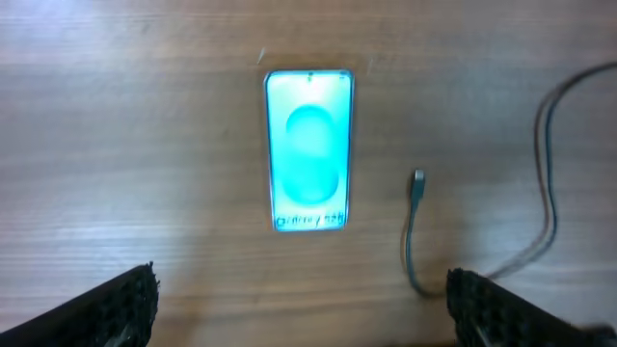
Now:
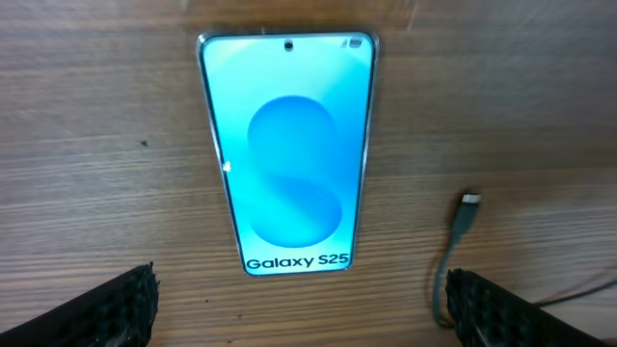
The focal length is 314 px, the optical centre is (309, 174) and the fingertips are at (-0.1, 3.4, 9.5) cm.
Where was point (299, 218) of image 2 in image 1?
[312, 181]
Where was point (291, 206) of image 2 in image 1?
[307, 174]
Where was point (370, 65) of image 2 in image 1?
[350, 88]
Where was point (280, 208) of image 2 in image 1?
[300, 176]
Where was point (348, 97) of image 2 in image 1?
[338, 107]
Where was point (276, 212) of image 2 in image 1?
[298, 179]
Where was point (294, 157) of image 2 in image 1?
[310, 141]
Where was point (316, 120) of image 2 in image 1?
[322, 119]
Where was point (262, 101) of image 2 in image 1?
[294, 108]
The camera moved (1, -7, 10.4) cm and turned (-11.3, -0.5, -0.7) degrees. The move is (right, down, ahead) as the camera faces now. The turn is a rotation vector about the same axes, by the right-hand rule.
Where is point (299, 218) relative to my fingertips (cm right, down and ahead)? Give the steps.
Same point in image 1: (312, 181)
Lens distortion: small
Corrected for the turn = (312, 181) rotated by (11.3, 0.5, 0.7) degrees = (315, 119)
Shift in y = 119 − 218 = -99 px
Pixels from centre = 119 − 174 = -55 px
Depth = (focal length × move down − pixels from centre × move ahead) ÷ shift = (314 × (-7) − (-55) × 10.4) ÷ (-99) = (-2198 − (-572)) ÷ (-99) = -1626 ÷ (-99) = 16.4 cm
Right of the camera = (x − centre x) × depth ÷ focal length = (299 − 309) × 16.4 ÷ 314 = -0.5 cm
Down from the camera = (y − centre y) × depth ÷ focal length = (218 − 174) × 16.4 ÷ 314 = 2.3 cm
From the fingertips = (right, down, depth) − fingertips = (-0.5, 2.3, 16.4) − (-0.1, 3.4, 9.5) = (-0.4, -1.1, 6.9) cm
Would the fingertips close on that exact spot? no
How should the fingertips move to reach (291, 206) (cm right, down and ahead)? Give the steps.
Same point in image 1: (307, 174)
Lens distortion: small
Corrected for the turn = (307, 174) rotated by (11.3, 0.5, 0.7) degrees = (310, 111)
Shift in y = 111 − 206 = -95 px
Pixels from centre = 111 − 174 = -63 px
Depth = (focal length × move down − pixels from centre × move ahead) ÷ shift = (314 × (-7) − (-63) × 10.4) ÷ (-95) = (-2198 − (-655.2)) ÷ (-95) = -1542.8 ÷ (-95) = 16.2 cm
Right of the camera = (x − centre x) × depth ÷ focal length = (291 − 309) × 16.2 ÷ 314 = -0.9 cm
Down from the camera = (y − centre y) × depth ÷ focal length = (206 − 174) × 16.2 ÷ 314 = 1.7 cm
From the fingertips = (right, down, depth) − fingertips = (-0.9, 1.7, 16.2) − (-0.1, 3.4, 9.5) = (-0.8, -1.7, 6.7) cm
Would the fingertips close on that exact spot? no
